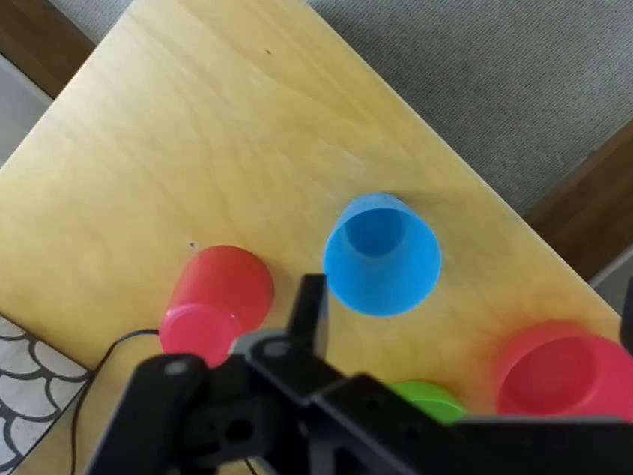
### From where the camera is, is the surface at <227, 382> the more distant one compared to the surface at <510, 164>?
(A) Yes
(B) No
B

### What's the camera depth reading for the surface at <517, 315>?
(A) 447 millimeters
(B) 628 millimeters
A

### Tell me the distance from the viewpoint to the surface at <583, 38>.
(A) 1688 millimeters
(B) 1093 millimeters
B

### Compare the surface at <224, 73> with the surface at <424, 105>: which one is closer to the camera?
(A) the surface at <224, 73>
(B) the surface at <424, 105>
A

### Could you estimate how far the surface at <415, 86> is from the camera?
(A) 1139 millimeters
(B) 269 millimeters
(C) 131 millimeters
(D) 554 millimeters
A

